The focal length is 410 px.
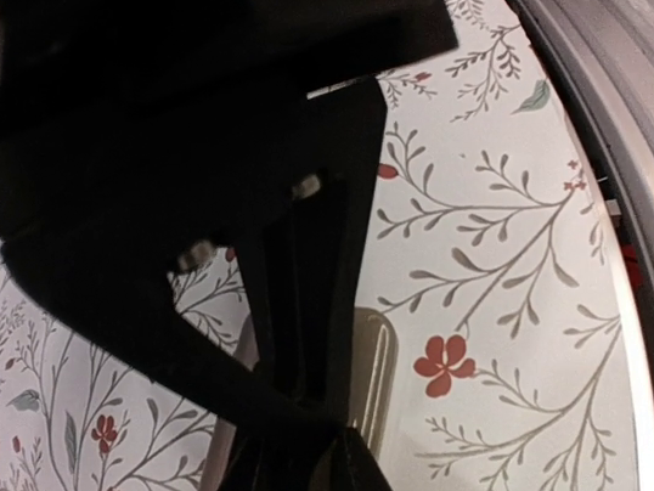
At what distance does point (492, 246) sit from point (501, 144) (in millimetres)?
47

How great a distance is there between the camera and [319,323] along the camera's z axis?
0.277 feet

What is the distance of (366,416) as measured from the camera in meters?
0.107

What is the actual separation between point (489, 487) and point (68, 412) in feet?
0.548

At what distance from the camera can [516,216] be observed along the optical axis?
0.134m

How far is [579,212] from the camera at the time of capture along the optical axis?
0.415ft

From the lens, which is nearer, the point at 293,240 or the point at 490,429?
the point at 293,240

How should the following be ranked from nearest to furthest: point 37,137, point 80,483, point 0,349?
point 37,137 → point 80,483 → point 0,349

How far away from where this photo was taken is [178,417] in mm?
134

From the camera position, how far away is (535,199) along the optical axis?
0.135m

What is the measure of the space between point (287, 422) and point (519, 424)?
68 mm

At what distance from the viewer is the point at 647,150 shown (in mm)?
127

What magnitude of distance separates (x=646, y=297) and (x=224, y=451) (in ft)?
0.465

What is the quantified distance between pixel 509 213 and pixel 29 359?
0.233 m

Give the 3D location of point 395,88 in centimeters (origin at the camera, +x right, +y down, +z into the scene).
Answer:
(3.3, -7.5, 18.7)

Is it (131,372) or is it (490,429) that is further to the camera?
(131,372)

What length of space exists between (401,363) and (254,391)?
0.065 m

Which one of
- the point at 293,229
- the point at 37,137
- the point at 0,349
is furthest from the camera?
the point at 0,349

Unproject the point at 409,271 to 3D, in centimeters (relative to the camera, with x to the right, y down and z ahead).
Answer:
(2.8, 0.9, 13.7)

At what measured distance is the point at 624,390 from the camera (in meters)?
0.094

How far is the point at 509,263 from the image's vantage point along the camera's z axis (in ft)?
0.415

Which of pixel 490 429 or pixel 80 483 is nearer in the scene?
pixel 490 429

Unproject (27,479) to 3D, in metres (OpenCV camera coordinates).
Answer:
(-0.136, 0.110, 0.136)
